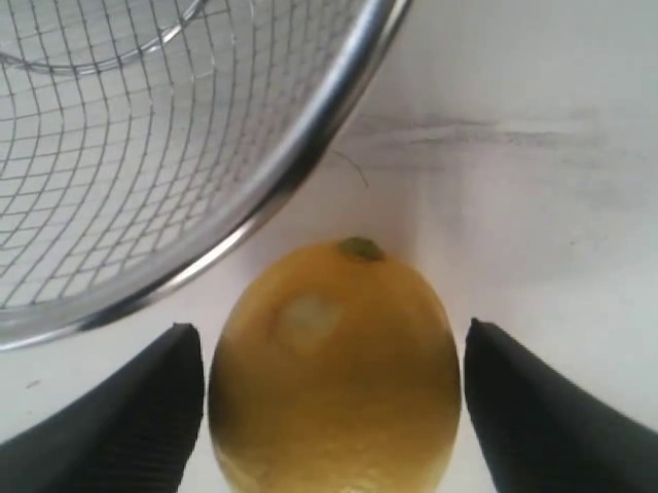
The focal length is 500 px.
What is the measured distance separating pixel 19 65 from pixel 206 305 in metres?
0.08

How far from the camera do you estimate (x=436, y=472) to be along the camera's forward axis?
0.311 ft

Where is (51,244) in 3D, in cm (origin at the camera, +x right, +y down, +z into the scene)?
(-8.0, 0.6, 14.9)

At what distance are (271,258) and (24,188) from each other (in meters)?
0.07

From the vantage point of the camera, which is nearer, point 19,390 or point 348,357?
point 348,357

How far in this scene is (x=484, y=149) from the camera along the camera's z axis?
123mm

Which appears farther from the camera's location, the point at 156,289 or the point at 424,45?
the point at 424,45

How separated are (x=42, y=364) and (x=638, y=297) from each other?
169 mm

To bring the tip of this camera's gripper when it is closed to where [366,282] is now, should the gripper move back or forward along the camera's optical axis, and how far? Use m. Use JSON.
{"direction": "back", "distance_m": 0.024}

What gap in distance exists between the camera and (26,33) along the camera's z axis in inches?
5.26

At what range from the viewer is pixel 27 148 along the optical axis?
0.471 feet

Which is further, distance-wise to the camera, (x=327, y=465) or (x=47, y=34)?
(x=47, y=34)

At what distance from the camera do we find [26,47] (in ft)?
0.44

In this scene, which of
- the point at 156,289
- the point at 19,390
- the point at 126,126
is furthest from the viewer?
the point at 19,390

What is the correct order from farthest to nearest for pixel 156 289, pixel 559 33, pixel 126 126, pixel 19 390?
pixel 19 390 → pixel 126 126 → pixel 559 33 → pixel 156 289

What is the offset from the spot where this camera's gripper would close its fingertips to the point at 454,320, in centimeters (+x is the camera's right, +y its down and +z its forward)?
(3.2, -0.6, 1.4)

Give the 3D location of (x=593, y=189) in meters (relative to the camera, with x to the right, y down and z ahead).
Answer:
(0.063, -0.008, 0.120)

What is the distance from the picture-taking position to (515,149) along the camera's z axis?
0.399 feet

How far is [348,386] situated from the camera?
0.09 m

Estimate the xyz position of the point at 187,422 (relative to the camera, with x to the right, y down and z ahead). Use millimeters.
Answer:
(-30, 42, 108)

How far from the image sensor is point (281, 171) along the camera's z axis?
0.07m

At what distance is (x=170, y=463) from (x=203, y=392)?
2.1 centimetres

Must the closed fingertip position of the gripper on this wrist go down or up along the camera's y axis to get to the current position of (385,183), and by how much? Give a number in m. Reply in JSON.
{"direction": "up", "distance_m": 0.042}

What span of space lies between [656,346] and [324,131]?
10.9 centimetres

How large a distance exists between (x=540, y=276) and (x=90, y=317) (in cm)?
10.2

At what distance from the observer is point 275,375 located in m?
0.09

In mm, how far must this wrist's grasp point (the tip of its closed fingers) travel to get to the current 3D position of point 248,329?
32
